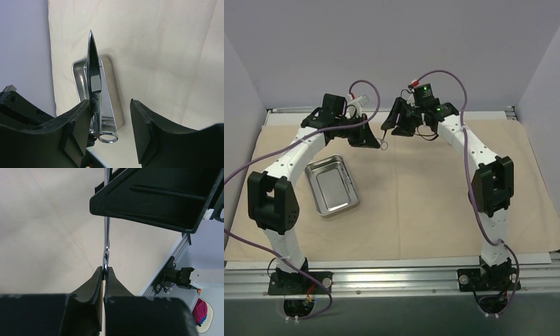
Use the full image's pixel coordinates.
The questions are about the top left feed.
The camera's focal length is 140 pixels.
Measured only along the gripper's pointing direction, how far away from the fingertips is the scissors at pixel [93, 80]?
1.4 cm.
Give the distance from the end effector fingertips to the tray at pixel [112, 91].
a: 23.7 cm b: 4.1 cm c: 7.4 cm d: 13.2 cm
a
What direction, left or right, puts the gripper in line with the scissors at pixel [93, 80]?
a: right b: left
b
